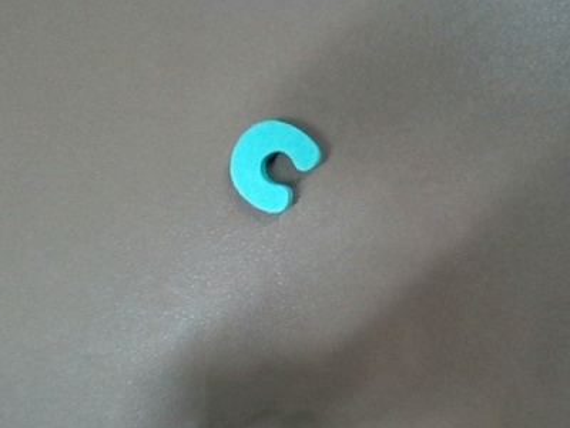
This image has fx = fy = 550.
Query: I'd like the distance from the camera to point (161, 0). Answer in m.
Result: 0.168 m.
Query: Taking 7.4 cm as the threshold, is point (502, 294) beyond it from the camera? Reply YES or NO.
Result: YES.
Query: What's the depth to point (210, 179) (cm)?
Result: 16.7 cm.
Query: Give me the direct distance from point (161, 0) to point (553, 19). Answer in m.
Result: 0.111 m.
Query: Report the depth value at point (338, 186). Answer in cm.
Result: 16.1 cm.
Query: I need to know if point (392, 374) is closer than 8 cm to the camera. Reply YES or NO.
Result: NO.
